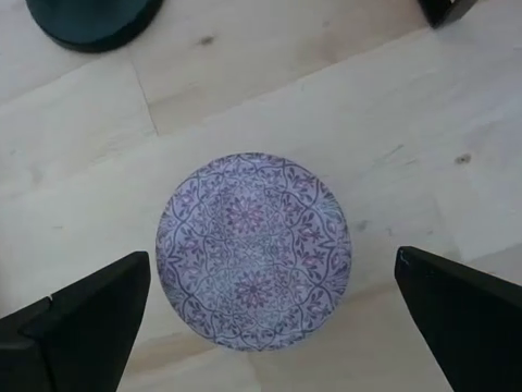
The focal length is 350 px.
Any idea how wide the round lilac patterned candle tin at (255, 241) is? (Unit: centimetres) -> ~6.1 centimetres
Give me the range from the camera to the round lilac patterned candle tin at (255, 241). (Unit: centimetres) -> ~10.9 centimetres
